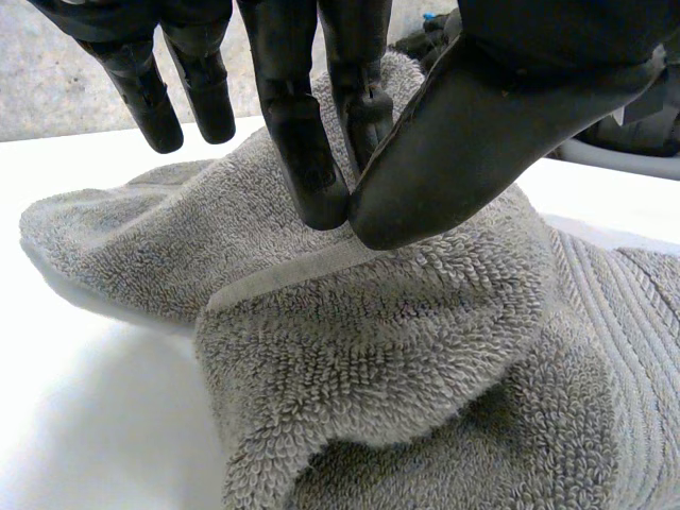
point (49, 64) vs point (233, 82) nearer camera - point (49, 64)
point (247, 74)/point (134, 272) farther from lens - point (247, 74)
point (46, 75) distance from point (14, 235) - 42.7cm
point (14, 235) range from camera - 28.1cm
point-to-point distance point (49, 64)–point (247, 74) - 36.8cm
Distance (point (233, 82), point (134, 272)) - 74.3cm
